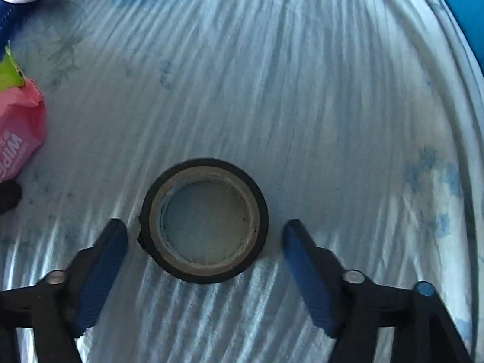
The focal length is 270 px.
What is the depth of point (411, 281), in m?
0.104
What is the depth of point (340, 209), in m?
0.122
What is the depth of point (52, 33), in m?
0.174
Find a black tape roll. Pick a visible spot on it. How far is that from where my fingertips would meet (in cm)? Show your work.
Where the fingertips would meet: at (207, 226), depth ≈ 12.9 cm
Black tape roll: at (201, 170), depth ≈ 11.4 cm
Ahead = object depth - fingertip depth = 11.4 - 12.9 = -1.5 cm
Right of the fingertips ≈ -0.2 cm
Down from the fingertips ≈ -2.9 cm
Straight-line distance = sqrt(ahead^2 + right^2 + down^2) = sqrt((-1.5)^2 + (-0.2)^2 + (-2.9)^2) = 3.3 cm
